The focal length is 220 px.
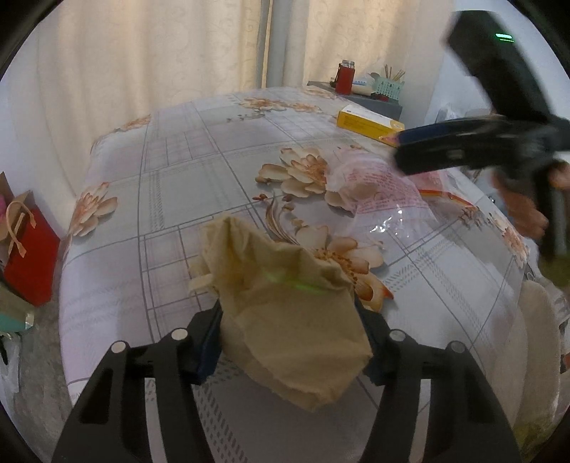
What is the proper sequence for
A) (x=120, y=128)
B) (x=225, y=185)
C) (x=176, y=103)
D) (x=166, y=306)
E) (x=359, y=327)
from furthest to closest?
(x=176, y=103) → (x=120, y=128) → (x=225, y=185) → (x=166, y=306) → (x=359, y=327)

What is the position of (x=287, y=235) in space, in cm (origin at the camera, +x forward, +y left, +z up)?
(16.6, -0.1, 0.4)

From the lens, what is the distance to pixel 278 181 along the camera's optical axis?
0.209 metres

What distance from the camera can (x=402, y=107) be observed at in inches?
40.73

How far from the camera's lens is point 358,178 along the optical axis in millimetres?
171

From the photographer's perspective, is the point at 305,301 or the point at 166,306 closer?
the point at 305,301

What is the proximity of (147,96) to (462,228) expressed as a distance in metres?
1.100

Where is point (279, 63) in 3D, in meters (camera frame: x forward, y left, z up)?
(0.781, 0.030, 0.827)

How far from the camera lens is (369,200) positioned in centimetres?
17.9

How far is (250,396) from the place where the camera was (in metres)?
0.091

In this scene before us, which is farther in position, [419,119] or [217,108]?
[419,119]

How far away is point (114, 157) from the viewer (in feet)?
0.745

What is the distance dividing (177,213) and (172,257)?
1.77 inches

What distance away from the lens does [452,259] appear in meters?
0.170

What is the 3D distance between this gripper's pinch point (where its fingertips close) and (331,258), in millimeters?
47

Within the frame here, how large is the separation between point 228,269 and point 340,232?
11.7 centimetres

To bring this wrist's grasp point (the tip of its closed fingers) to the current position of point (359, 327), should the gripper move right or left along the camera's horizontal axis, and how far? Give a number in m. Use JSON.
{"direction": "right", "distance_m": 0.027}

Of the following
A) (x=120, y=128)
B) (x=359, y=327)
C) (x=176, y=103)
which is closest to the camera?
(x=359, y=327)

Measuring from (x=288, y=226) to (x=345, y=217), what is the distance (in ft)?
0.175

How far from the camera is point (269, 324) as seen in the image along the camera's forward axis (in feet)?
0.229

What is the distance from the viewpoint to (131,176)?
0.198 metres

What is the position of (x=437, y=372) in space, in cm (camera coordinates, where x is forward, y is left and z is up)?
(5.0, -5.2, -4.5)

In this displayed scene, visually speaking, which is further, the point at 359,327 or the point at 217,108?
the point at 217,108

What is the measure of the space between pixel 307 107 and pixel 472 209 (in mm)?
375

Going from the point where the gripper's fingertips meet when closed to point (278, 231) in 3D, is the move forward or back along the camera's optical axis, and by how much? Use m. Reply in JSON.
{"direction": "forward", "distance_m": 0.037}

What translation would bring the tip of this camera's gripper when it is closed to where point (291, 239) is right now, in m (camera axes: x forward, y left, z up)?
(0.033, -0.004, 0.035)

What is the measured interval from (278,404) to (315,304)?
66mm
